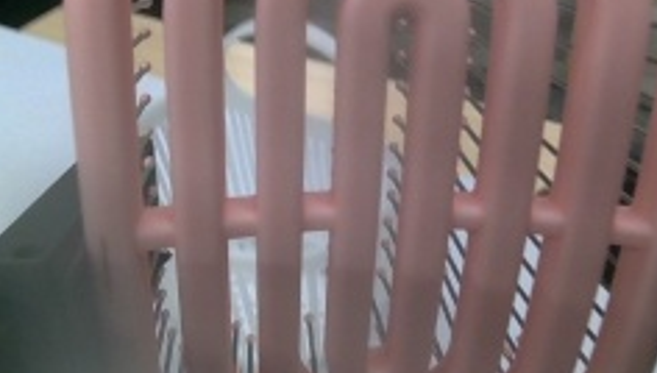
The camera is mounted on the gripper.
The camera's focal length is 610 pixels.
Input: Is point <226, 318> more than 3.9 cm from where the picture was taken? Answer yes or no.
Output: yes
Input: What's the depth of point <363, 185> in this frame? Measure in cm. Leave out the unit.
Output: 6.9
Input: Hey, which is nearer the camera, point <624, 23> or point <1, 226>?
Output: point <624, 23>
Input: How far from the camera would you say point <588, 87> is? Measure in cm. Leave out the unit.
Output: 6.8
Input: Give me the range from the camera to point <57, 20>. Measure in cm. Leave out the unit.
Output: 60.6
